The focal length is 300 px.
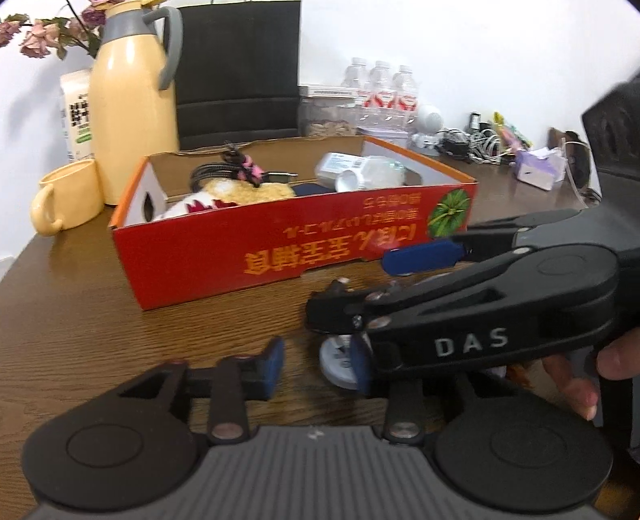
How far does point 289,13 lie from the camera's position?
410 millimetres

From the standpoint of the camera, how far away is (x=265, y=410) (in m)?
0.14

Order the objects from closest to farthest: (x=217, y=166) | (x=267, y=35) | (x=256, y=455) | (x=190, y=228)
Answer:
(x=256, y=455)
(x=190, y=228)
(x=217, y=166)
(x=267, y=35)

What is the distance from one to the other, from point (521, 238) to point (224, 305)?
194 millimetres

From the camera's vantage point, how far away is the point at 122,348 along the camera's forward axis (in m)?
0.17

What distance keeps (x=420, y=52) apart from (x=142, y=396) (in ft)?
2.84

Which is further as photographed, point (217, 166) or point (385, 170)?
point (385, 170)

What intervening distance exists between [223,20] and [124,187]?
0.35m

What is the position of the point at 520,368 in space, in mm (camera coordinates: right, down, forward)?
(129, 69, 154)

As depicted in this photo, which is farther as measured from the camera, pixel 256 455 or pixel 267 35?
pixel 267 35

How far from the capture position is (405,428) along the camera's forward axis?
0.06 metres

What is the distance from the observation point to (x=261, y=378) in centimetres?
9.8

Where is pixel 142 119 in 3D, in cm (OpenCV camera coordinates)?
(-24.1, -19.4, 32.8)

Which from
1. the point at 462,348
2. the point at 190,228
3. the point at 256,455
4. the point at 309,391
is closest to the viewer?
the point at 256,455

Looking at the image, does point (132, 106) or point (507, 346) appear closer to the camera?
point (507, 346)

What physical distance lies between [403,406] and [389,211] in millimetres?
194

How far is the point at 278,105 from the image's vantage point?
1.668 feet

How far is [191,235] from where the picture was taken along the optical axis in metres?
0.18

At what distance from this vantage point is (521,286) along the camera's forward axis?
0.241ft

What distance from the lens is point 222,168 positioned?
0.27 meters

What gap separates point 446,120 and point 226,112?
2.024ft

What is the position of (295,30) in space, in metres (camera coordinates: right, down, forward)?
(-0.043, -0.417, 0.431)

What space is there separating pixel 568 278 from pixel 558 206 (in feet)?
2.05
